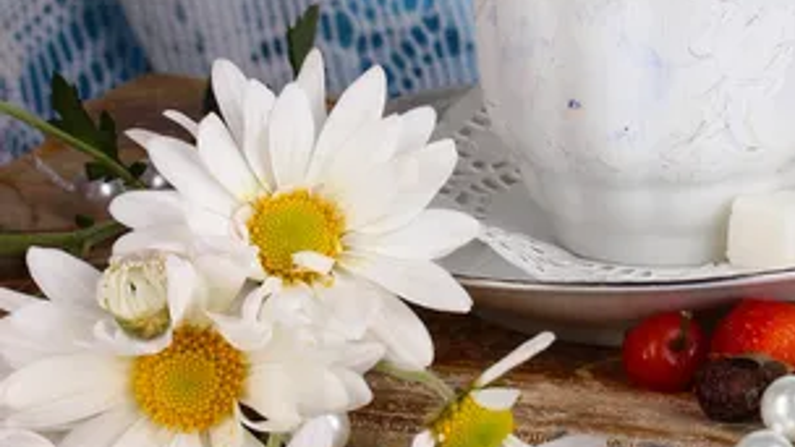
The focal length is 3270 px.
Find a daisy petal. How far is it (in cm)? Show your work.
Position in the image: (411, 281)
Edge pixels: (343, 260), (469, 301)
Span in pixels = √((469 - 343)² + (301 - 260)²) = 133 px
Actual span ≈ 2.4 cm
Depth = focal length · actual span / span in pixels = 3270 · 2.4 / 133 = 59.0 cm
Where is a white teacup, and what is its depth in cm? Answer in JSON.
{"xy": [678, 1], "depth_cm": 64.0}
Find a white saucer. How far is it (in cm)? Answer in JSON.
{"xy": [707, 288], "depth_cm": 63.0}
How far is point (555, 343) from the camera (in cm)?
66.1
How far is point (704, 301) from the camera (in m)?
0.641
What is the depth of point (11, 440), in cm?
58.5
